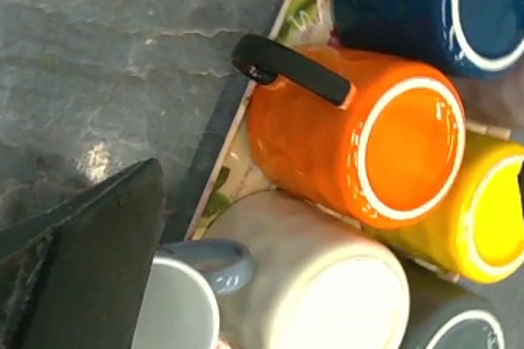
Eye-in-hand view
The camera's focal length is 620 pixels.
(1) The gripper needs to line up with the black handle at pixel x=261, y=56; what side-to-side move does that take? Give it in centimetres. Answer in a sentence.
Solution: The horizontal offset in the image from the tool tip to the black handle at pixel x=261, y=56 is 3.9 centimeters to the left.
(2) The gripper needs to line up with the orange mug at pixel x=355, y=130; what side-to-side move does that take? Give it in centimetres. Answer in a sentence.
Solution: The horizontal offset in the image from the tool tip to the orange mug at pixel x=355, y=130 is 0.5 centimeters to the right.
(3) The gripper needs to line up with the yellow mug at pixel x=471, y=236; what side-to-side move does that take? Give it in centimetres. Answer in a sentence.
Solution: The horizontal offset in the image from the tool tip to the yellow mug at pixel x=471, y=236 is 6.7 centimeters to the right.
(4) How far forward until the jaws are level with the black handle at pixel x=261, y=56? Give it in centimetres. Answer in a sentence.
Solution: Along where the gripper points, the separation between its tips and the black handle at pixel x=261, y=56 is 11.7 centimeters.
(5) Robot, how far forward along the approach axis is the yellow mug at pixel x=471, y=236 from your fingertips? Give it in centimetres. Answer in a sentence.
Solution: Counting only the direction the gripper points, the yellow mug at pixel x=471, y=236 is ahead of the jaw tips by 7.3 centimeters.
